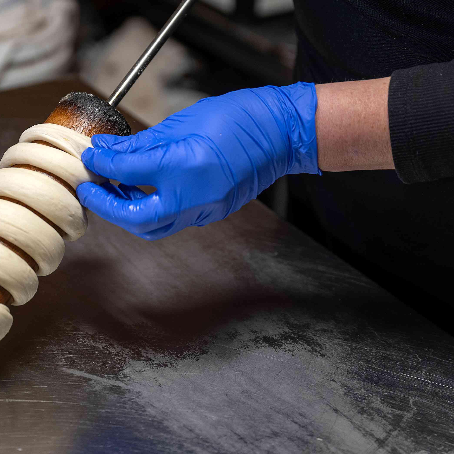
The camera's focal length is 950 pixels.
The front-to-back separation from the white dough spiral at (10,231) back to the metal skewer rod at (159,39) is 11.8 centimetres.
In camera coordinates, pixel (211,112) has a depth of 73.0 centimetres.
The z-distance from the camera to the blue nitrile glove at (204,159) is 70.1 centimetres.
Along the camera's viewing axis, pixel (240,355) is 72.8 centimetres out.
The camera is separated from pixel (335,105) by 72.9 centimetres.
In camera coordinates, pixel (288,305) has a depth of 78.0 centimetres.
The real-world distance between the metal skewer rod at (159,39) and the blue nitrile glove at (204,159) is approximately 12.7 centimetres.
